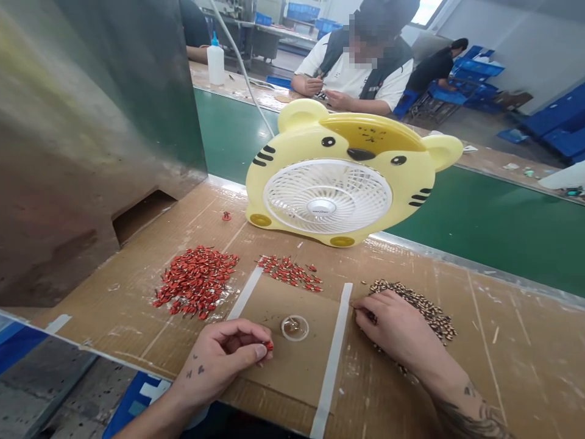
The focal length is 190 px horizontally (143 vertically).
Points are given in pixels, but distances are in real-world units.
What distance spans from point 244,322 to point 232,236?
0.646 feet

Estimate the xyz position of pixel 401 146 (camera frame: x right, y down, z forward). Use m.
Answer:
(0.111, -0.099, 0.206)

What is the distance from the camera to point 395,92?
97.0 cm

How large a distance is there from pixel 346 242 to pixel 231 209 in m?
0.256

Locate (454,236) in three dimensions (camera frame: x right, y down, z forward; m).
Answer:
(0.840, 0.118, 1.076)

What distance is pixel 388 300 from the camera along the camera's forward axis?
29.9cm

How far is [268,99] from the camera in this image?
2.778ft

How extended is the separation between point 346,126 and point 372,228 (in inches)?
8.43

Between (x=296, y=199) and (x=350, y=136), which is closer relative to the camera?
(x=350, y=136)

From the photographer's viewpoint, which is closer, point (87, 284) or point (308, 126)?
point (308, 126)

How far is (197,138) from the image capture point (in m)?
0.340

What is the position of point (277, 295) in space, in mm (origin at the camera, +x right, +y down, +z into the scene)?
(-27, 167, 321)

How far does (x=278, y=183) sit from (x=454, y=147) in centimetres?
20.0

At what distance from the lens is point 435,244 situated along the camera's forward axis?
1.120 metres

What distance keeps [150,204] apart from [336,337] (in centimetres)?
46.8

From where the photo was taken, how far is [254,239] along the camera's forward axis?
1.248 ft

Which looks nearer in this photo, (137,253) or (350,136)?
(350,136)

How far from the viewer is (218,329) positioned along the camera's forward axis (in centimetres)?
22.5

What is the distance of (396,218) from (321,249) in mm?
164

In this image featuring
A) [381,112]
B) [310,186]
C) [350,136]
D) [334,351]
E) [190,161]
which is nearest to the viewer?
[350,136]

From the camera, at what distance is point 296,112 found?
0.201m

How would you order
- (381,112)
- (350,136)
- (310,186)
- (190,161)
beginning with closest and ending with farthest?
(350,136)
(310,186)
(190,161)
(381,112)

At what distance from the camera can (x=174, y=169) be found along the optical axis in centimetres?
32.4
